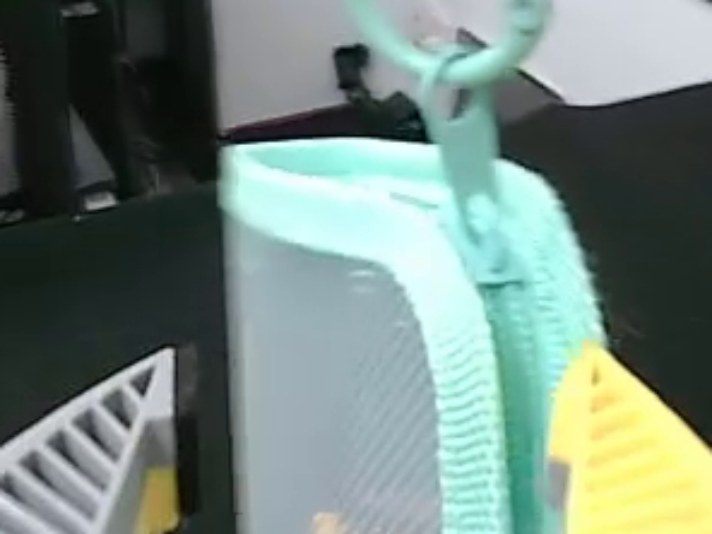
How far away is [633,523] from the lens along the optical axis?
10.8 centimetres

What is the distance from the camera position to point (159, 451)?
116 mm

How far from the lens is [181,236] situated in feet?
1.98

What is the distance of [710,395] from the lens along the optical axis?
17.55 inches

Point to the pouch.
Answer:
[335, 422]

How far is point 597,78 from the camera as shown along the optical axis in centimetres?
134.3

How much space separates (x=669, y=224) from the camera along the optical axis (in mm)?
548
